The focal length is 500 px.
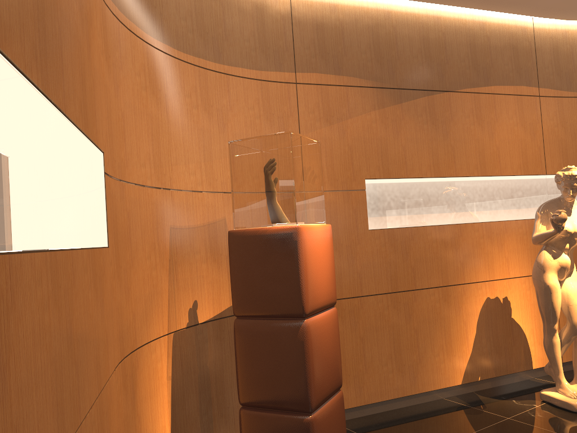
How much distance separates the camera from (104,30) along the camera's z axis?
231 cm

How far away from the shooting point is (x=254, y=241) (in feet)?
8.85

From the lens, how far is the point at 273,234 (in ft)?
8.68

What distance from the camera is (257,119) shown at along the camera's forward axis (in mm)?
3629

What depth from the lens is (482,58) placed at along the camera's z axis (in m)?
4.49

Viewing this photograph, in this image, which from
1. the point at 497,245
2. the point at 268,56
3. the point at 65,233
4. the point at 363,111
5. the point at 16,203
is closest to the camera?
the point at 16,203

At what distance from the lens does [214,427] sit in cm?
317

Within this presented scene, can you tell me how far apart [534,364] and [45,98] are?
4.58 metres

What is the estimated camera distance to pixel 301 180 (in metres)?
2.72

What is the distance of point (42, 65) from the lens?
1287mm

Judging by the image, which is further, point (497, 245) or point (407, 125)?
point (497, 245)

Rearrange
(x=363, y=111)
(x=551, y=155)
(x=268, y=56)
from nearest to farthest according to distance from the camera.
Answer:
1. (x=268, y=56)
2. (x=363, y=111)
3. (x=551, y=155)

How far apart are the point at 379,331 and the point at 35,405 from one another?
317 centimetres

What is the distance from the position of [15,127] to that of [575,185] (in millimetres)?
3874

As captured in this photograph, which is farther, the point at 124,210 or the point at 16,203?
the point at 124,210

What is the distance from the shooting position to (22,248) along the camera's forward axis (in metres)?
1.07

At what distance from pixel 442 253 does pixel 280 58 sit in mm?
2068

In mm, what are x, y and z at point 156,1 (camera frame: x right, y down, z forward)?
(-787, -1285, 2988)

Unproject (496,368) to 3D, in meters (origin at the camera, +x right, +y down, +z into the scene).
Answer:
(1.81, 1.32, 4.34)

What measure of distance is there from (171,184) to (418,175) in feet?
7.05

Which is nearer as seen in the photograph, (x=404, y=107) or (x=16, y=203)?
(x=16, y=203)

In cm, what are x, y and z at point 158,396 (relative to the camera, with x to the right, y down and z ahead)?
(-70, 97, 269)

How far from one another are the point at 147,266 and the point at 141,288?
0.14 m
